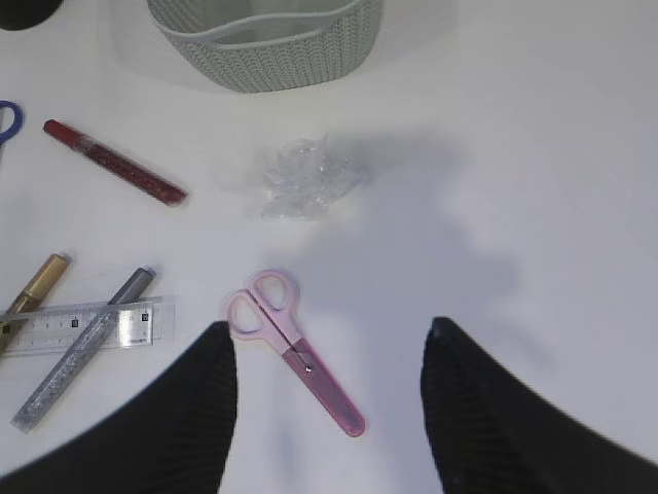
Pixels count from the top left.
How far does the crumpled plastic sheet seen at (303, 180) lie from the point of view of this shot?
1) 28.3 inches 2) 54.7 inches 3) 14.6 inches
3)
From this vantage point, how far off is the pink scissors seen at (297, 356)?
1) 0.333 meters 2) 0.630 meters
1)
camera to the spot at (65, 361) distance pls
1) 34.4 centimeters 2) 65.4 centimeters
1)
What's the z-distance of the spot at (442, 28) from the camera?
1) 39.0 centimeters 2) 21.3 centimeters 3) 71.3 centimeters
1)
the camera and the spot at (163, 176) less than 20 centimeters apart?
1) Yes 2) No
2)
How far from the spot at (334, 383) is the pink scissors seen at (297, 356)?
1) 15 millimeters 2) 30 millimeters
2)
